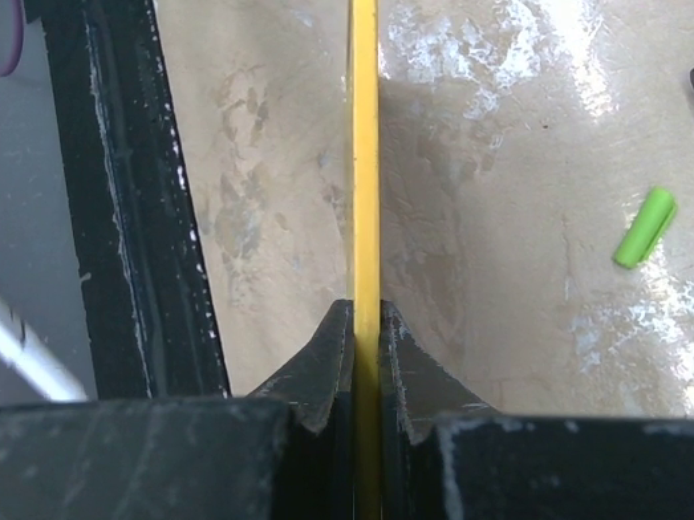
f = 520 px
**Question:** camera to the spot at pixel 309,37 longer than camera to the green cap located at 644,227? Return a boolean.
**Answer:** True

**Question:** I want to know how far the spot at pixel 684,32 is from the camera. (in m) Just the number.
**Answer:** 0.253

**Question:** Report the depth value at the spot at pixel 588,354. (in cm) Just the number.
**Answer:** 26.5

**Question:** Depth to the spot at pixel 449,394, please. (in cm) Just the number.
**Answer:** 8.1

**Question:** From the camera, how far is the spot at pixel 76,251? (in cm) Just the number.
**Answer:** 41.6

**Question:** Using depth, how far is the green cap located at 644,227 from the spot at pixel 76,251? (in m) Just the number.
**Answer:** 0.395

